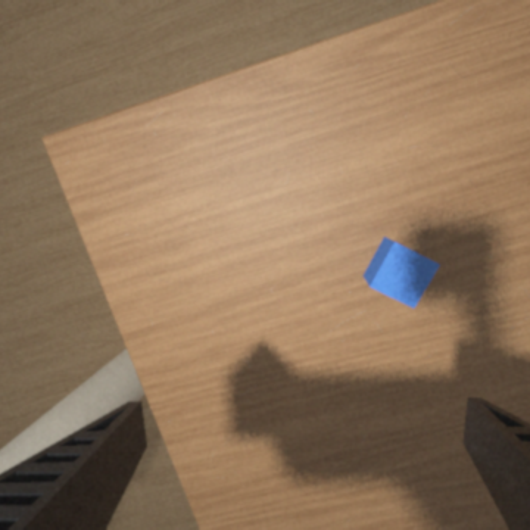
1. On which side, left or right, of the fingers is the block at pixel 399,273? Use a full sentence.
Measured against the claw, the block at pixel 399,273 lies right.
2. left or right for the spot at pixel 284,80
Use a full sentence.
With respect to the fingers, the spot at pixel 284,80 is located on the left.
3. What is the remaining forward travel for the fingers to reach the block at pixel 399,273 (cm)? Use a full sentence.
The forward distance from the fingertips along the gripper's pointing direction to the block at pixel 399,273 is 11.0 cm.
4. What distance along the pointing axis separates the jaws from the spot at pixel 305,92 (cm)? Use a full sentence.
The forward distance from the fingertips along the gripper's pointing direction to the spot at pixel 305,92 is 14.9 cm.
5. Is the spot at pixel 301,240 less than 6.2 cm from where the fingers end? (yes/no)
no
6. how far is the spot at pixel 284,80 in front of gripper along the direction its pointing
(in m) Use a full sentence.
To be level with the spot at pixel 284,80, the gripper must still advance 0.150 m.
